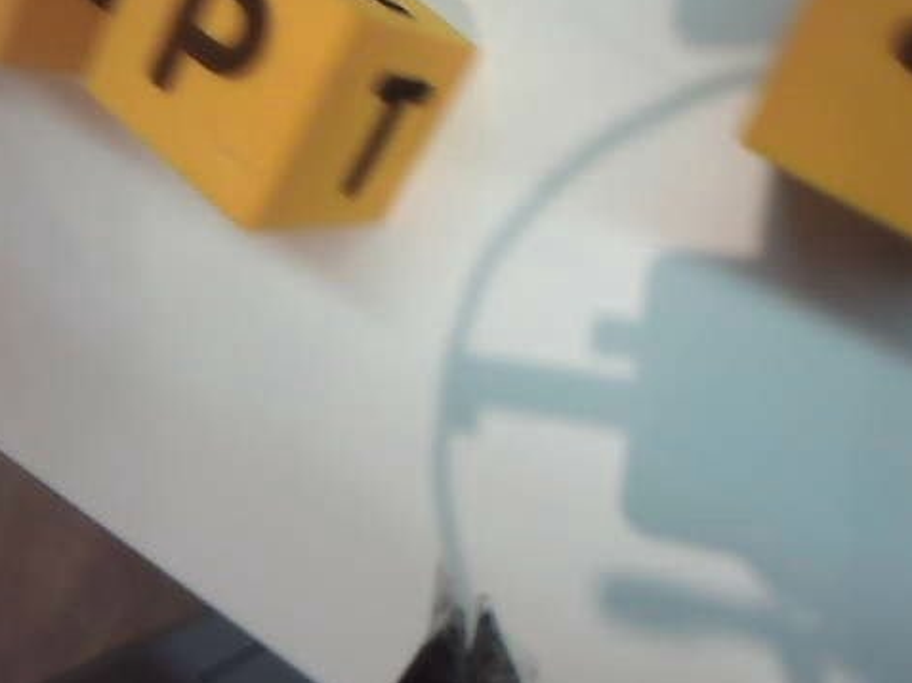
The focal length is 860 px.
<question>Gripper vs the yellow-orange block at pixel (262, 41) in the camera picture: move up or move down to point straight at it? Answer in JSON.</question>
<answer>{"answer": "up"}</answer>
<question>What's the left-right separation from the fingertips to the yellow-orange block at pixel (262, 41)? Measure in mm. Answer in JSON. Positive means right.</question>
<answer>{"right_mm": -48}</answer>
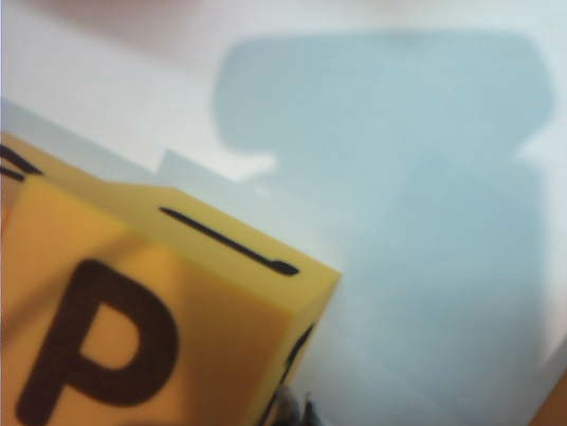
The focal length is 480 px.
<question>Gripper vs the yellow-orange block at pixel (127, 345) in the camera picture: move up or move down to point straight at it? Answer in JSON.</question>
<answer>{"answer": "up"}</answer>
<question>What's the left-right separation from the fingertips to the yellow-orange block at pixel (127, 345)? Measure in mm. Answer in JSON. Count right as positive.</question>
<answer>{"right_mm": -26}</answer>
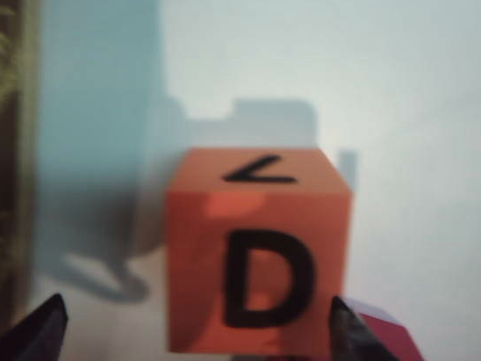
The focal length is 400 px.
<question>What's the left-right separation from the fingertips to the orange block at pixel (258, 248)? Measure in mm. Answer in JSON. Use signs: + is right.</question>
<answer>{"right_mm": 16}</answer>
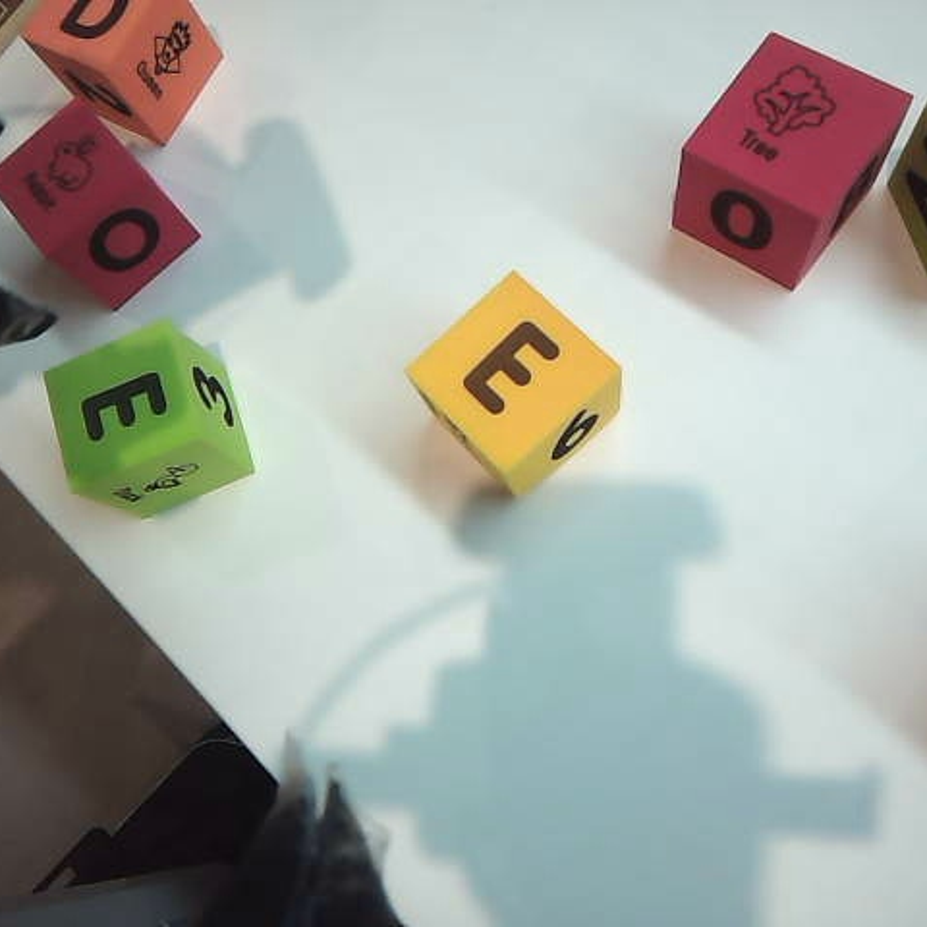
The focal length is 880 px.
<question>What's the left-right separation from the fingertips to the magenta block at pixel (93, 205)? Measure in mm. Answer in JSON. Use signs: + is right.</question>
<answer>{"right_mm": -114}</answer>
